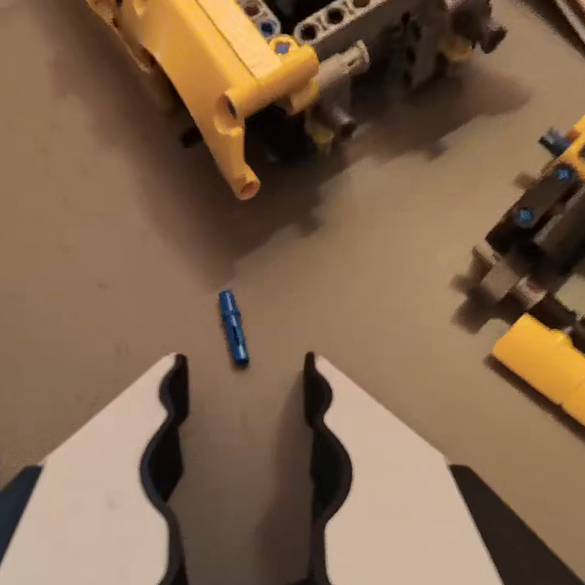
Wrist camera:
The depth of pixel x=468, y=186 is 18.2 centimetres.
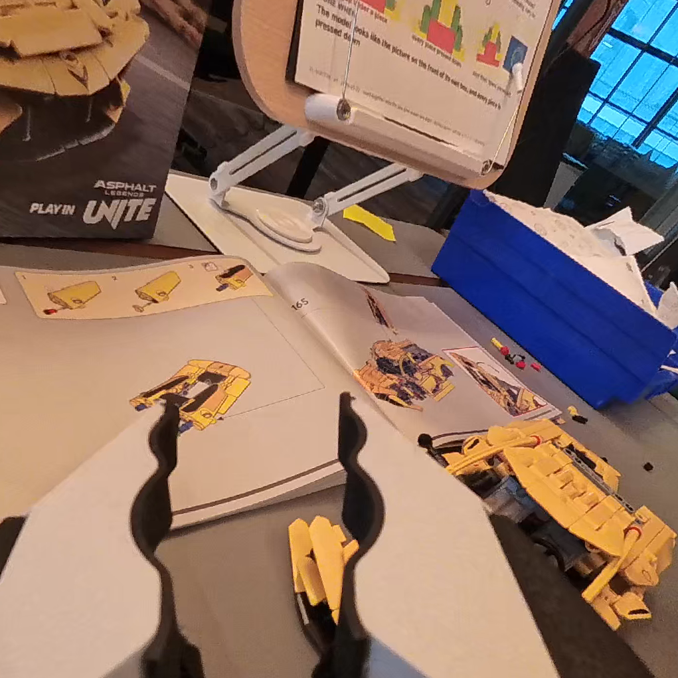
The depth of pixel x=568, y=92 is 168.4 centimetres.
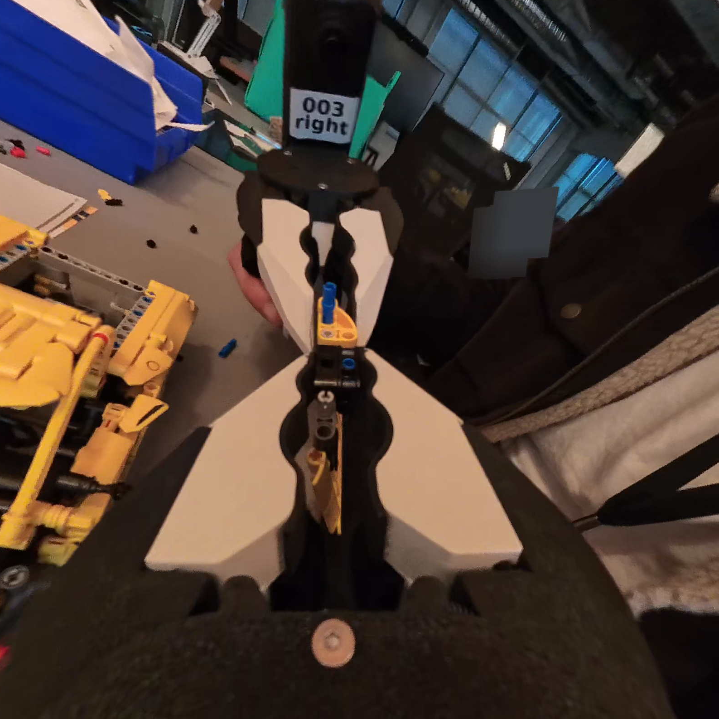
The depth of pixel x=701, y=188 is 27.2 centimetres.
